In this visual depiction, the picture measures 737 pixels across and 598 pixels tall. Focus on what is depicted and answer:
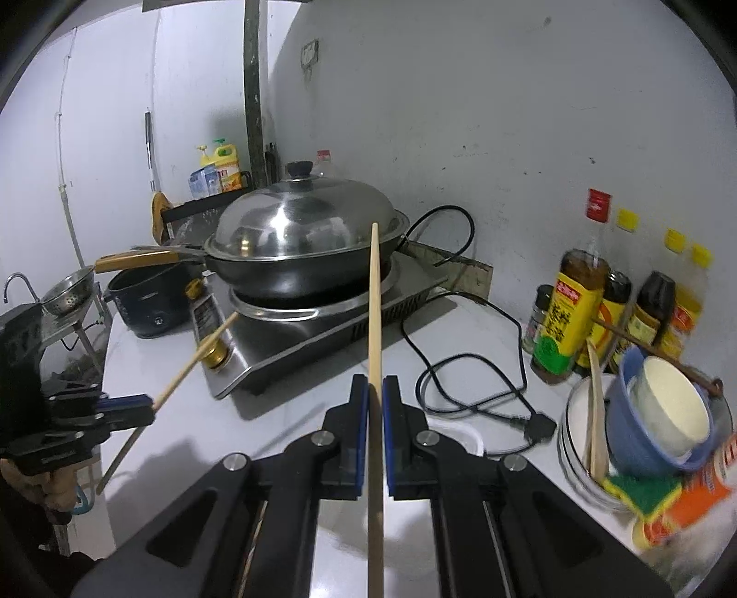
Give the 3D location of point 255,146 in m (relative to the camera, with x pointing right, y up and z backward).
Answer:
(-0.441, 0.609, -0.869)

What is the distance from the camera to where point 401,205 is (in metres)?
0.603

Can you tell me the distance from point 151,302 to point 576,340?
701 millimetres

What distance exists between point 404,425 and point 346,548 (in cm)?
20.2

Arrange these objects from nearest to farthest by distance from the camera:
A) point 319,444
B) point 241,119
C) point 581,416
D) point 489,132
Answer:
1. point 319,444
2. point 581,416
3. point 489,132
4. point 241,119

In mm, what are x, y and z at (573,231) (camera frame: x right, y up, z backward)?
(307, 118, -343)

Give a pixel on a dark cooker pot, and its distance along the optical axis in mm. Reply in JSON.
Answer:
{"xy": [148, 304], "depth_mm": 420}

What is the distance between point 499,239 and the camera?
0.457m

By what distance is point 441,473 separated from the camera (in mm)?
65

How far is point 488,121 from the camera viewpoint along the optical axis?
37.0 cm

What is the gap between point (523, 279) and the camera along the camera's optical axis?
1.466ft

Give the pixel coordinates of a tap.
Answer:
(27, 281)

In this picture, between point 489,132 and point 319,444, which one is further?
point 489,132

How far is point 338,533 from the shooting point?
0.196m

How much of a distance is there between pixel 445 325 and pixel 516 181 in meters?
0.274

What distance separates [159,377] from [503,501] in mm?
509

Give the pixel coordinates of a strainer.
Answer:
(69, 288)

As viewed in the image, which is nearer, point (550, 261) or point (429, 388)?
point (429, 388)

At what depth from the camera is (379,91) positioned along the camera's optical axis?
0.499 metres

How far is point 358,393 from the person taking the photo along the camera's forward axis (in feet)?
0.335
